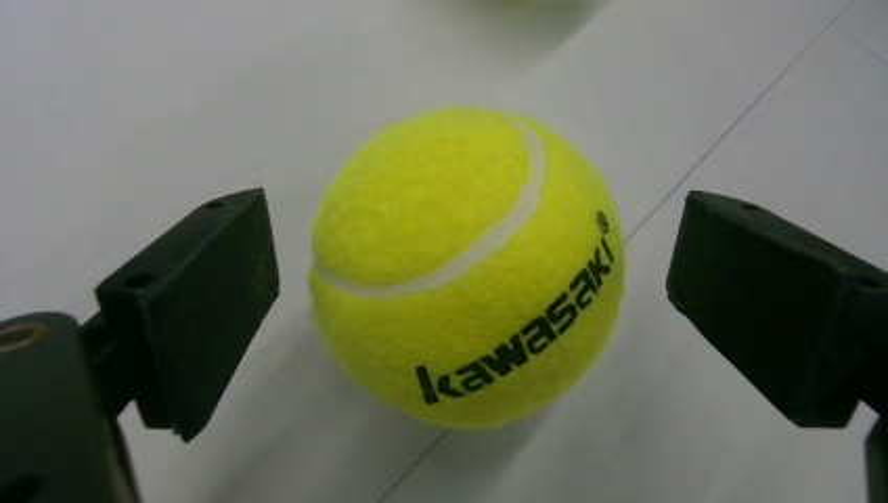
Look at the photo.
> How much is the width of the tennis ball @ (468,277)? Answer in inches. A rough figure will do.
approx. 2 inches
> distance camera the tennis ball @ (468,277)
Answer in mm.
approx. 71 millimeters
